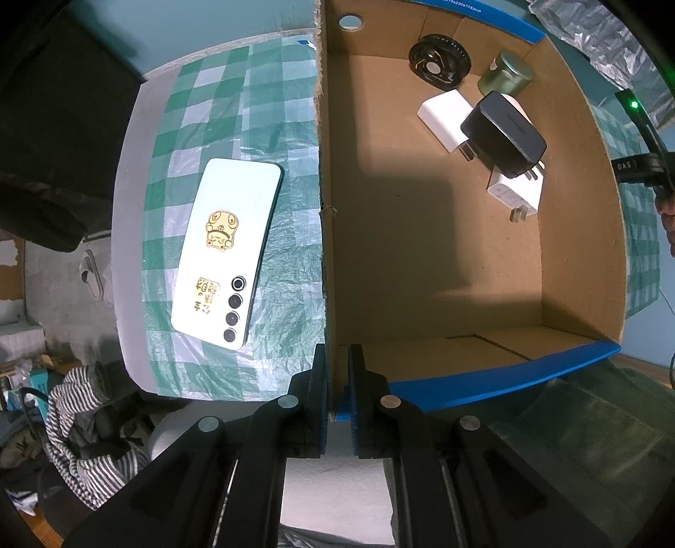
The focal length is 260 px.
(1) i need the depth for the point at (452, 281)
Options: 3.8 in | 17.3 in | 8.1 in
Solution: 8.1 in
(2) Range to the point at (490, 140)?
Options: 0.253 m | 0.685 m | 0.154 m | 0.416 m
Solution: 0.154 m
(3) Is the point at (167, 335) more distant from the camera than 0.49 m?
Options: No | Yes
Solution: No
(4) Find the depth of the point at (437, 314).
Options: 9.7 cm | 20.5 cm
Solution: 20.5 cm
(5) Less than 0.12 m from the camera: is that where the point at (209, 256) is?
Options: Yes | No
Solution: No
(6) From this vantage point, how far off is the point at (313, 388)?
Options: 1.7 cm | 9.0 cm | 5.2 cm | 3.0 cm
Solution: 9.0 cm
